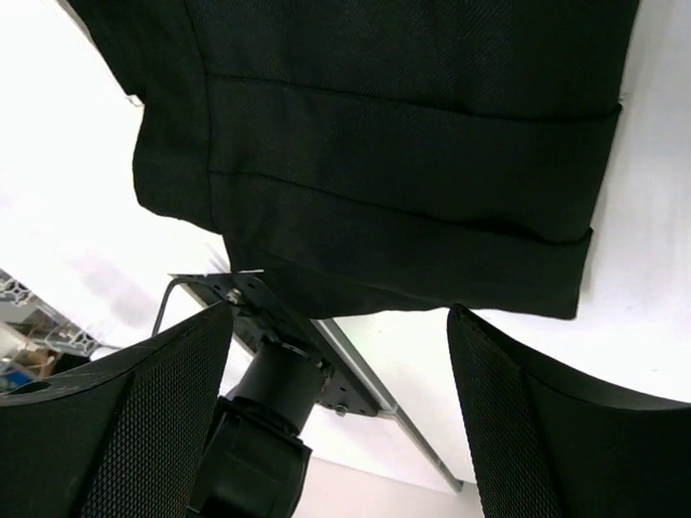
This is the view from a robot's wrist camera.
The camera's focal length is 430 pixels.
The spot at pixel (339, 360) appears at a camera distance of 14.2 inches.
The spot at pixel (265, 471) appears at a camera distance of 10.6 inches.
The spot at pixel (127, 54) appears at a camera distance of 7.3 inches.
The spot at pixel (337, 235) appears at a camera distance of 7.8 inches.
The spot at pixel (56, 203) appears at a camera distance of 13.7 inches.
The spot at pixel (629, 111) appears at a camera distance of 5.4 inches.
